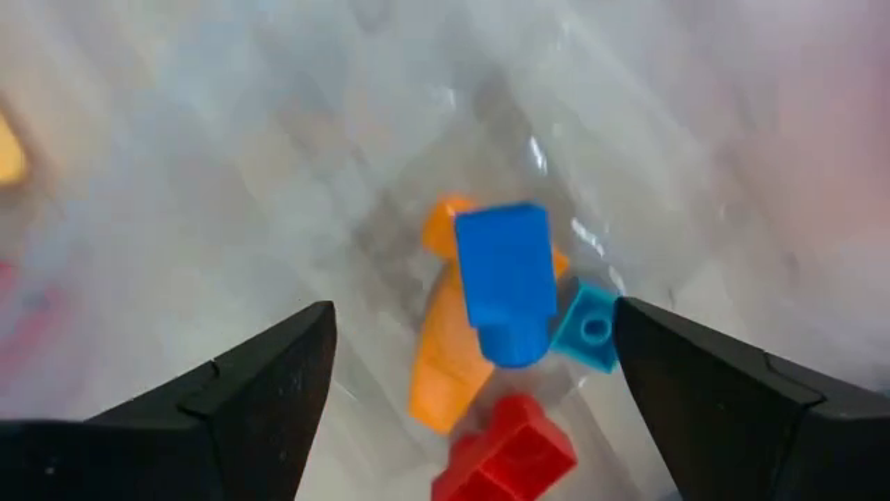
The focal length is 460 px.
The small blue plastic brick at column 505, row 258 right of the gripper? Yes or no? Yes
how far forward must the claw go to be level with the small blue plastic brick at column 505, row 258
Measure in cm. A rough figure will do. Something like 5 cm.
